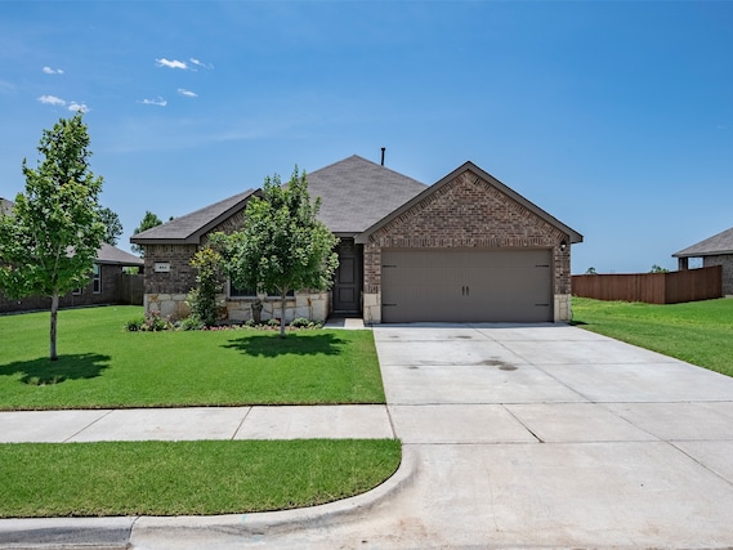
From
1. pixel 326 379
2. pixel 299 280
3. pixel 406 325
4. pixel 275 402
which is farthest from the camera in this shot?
pixel 406 325

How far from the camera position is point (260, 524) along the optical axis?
3611 mm

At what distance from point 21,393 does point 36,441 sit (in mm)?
2588

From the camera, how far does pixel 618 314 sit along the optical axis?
813 inches

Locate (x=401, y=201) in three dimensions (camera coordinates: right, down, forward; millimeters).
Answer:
(1419, -2995, 18957)

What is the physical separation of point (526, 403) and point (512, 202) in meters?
9.97

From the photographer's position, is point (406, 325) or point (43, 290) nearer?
point (43, 290)

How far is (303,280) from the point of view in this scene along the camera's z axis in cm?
1155

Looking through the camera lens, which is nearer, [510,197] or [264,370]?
[264,370]

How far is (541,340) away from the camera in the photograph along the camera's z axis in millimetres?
12387

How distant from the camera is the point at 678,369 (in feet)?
30.0

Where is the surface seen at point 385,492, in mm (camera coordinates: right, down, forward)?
(170, 1918, 4092)

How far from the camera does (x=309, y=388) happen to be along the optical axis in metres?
7.52

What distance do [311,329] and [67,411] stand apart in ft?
26.4

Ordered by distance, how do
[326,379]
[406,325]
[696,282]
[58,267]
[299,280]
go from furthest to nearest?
[696,282] > [406,325] > [299,280] > [58,267] > [326,379]

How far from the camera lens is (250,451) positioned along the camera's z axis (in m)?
4.89

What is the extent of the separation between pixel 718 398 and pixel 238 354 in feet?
28.6

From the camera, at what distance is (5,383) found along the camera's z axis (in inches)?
312

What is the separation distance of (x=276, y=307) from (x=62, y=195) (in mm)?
7435

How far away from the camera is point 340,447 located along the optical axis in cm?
502

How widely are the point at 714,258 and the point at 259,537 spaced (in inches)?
1400

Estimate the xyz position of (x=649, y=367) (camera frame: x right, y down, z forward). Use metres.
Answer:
(5.60, 1.83, 9.25)
